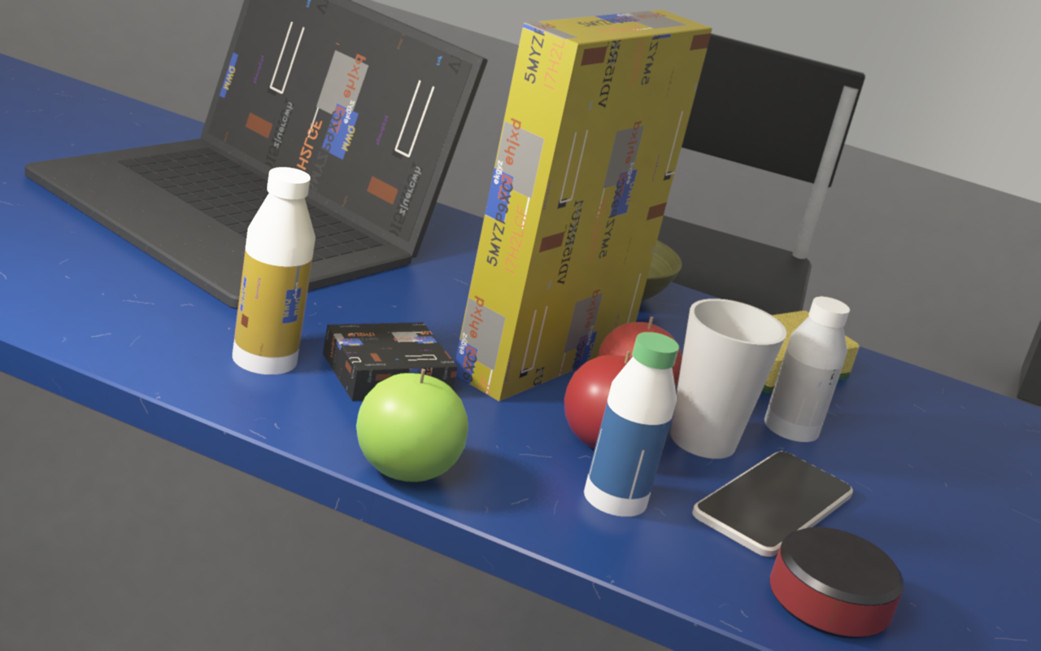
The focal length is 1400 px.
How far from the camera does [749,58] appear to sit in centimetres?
273.7

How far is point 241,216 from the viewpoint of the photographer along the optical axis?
1.319 m

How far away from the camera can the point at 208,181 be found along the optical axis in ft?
4.538

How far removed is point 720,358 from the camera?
3.479 feet

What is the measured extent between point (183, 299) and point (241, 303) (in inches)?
4.71

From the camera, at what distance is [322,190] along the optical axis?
1386 mm

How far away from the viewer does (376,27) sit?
1.350 m

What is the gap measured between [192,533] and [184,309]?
1314 millimetres

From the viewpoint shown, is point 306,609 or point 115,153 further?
point 306,609

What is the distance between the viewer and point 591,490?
100.9 centimetres

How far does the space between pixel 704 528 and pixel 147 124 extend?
0.830m

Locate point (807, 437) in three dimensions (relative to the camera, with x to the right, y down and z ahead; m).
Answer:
(0.239, 0.093, 1.162)

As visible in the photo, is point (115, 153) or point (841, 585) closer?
point (841, 585)

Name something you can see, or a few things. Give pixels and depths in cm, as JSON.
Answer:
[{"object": "can", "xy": [836, 582], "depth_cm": 91.8}, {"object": "phone", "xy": [772, 502], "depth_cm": 104.7}]

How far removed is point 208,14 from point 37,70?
3.848 m

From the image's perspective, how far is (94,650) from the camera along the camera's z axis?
2080 mm

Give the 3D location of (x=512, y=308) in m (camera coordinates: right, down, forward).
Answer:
(-0.006, -0.013, 1.089)

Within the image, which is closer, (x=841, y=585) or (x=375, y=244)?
(x=841, y=585)
